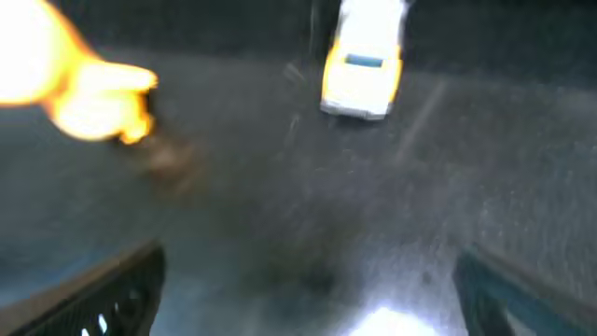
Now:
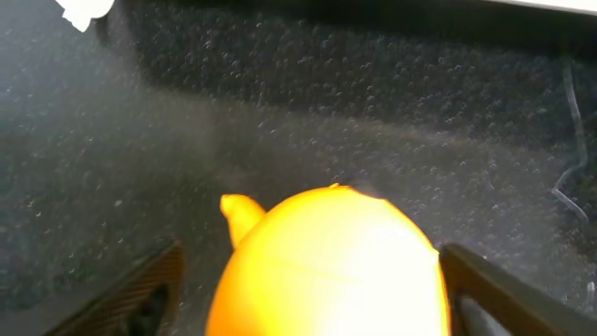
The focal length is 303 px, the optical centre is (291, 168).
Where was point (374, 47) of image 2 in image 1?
out of view
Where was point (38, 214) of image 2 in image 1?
out of view
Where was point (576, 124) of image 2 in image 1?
[309, 34]
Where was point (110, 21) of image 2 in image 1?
out of view
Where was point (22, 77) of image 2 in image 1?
out of view
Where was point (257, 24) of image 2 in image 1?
out of view
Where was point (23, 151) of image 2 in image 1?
out of view
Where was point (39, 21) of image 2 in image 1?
out of view
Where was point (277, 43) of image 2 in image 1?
out of view
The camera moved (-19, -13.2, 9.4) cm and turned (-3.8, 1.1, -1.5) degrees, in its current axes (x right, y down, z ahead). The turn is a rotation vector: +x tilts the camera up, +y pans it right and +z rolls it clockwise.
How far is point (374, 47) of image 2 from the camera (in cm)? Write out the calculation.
In image 1: out of view, so can't triangulate
Estimated depth ≈ 24.3 cm
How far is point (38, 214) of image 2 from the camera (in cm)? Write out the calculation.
In image 1: out of view, so can't triangulate
Estimated depth ≈ 20.6 cm
